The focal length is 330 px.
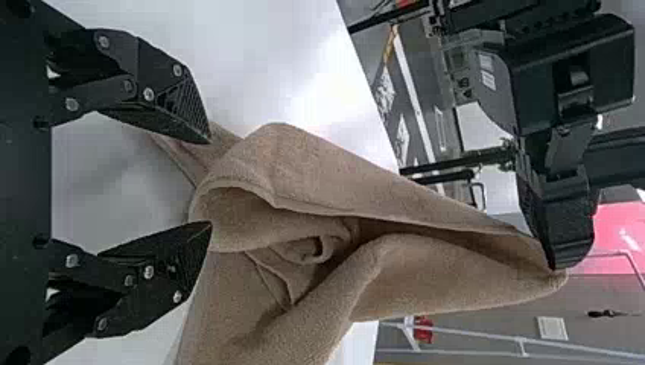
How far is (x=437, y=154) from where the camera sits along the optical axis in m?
3.847

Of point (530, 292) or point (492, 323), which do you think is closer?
point (530, 292)

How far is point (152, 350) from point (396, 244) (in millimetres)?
194

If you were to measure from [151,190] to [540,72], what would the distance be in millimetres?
271

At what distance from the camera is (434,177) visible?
2.266 metres

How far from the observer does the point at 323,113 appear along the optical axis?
513 millimetres

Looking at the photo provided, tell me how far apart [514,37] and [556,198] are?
110 mm

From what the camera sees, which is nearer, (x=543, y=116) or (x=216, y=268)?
(x=543, y=116)

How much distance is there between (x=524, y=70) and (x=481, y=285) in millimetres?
158

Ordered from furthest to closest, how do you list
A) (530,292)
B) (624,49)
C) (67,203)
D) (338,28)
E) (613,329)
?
(613,329) → (338,28) → (530,292) → (67,203) → (624,49)

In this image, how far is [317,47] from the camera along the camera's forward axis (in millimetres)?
538

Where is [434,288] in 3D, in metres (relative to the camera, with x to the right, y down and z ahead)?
(0.084, 0.084, 0.259)

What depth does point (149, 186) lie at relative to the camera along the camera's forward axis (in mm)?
250

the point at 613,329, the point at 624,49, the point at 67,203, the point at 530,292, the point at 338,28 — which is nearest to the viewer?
the point at 624,49

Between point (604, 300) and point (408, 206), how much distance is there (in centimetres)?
215.1

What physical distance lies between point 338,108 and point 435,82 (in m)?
3.581

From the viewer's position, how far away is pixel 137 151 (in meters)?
0.246

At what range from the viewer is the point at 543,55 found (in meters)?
0.180

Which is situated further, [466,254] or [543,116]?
[466,254]

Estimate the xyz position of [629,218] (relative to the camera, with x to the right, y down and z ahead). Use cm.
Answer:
(190.8, 23.5, 207.3)

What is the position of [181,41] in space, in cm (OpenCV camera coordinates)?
(-13.4, -12.8, 30.2)

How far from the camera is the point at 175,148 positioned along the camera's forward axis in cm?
26.0

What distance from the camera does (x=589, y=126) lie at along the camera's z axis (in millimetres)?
189
